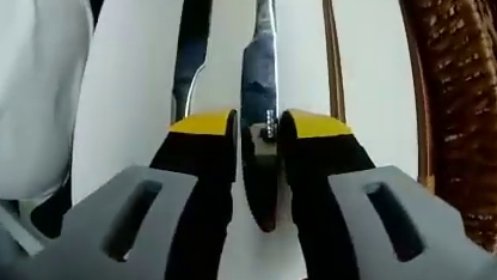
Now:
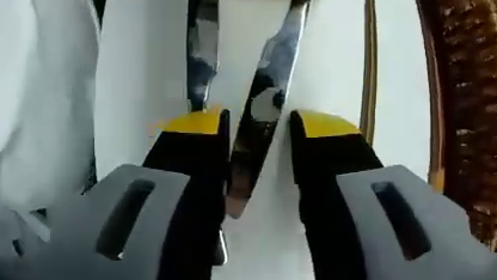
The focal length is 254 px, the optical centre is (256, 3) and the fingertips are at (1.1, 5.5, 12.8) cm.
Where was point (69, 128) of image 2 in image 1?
[49, 126]
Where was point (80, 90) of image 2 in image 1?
[65, 88]
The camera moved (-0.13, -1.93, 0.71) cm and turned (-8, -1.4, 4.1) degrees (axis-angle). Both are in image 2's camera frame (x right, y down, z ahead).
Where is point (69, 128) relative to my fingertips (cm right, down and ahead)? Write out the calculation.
Match in image 1: (49, 126)
Lens distortion: too large to triangulate
Depth ≈ 18.7 cm
Right of the camera ≈ -19.5 cm
Down from the camera ≈ 13.1 cm
Offset = (right, down, depth) - fingertips = (-19.5, 13.1, 18.7) - (1.1, 5.5, 12.8) = (-20.6, 7.6, 5.9) cm
Would the fingertips close on that exact spot? no
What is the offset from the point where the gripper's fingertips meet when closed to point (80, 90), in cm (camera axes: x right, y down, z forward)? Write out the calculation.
Match in image 1: (65, 88)
Lens distortion: too large to triangulate
Depth ≈ 21.6 cm
Right of the camera ≈ -19.1 cm
Down from the camera ≈ 9.5 cm
Offset = (right, down, depth) - fingertips = (-19.1, 9.5, 21.6) - (1.1, 5.5, 12.8) = (-20.2, 4.0, 8.8) cm
Would the fingertips close on that exact spot? no
